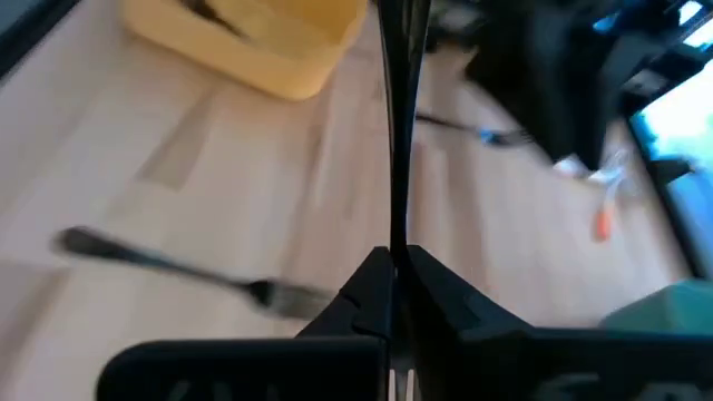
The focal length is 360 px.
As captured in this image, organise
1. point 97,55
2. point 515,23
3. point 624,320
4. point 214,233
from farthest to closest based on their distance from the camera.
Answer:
point 624,320
point 97,55
point 214,233
point 515,23

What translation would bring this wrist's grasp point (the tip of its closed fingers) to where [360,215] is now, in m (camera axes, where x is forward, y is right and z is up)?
(0.203, -0.013, 0.007)

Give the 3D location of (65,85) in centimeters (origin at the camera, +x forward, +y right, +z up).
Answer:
(26.4, -22.0, 8.6)

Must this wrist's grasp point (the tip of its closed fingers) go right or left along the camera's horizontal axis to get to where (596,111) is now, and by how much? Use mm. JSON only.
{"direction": "right", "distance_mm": 107}

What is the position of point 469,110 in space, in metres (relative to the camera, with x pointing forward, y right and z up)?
(0.452, 0.134, 0.114)

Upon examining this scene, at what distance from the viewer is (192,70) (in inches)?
12.42

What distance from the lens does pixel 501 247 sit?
1.183 feet

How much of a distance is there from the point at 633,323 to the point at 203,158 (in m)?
0.388

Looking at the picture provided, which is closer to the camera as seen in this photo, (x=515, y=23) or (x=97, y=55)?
(x=515, y=23)

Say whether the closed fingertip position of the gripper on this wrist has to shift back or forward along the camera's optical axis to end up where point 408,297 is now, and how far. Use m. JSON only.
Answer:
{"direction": "back", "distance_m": 0.022}

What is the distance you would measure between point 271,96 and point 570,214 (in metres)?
0.366

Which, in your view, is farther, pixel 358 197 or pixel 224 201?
pixel 358 197

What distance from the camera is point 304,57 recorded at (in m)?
0.292

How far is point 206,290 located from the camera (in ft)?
0.773

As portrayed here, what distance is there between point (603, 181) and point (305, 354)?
1.885 ft

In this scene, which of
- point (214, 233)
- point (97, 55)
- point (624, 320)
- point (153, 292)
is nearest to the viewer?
point (153, 292)

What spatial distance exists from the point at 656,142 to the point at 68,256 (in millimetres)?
761

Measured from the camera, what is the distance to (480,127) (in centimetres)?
44.5

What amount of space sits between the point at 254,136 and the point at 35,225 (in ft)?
0.513

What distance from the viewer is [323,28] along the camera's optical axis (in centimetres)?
39.7

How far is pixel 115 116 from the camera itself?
26.7 centimetres

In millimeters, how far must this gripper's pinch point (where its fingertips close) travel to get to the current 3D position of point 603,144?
136

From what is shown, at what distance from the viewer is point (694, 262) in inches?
18.54

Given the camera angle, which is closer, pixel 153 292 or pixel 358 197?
pixel 153 292

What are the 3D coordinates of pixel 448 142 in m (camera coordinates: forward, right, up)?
(0.407, 0.096, 0.067)

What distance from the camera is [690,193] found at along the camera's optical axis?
550 mm

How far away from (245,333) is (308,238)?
0.082 meters
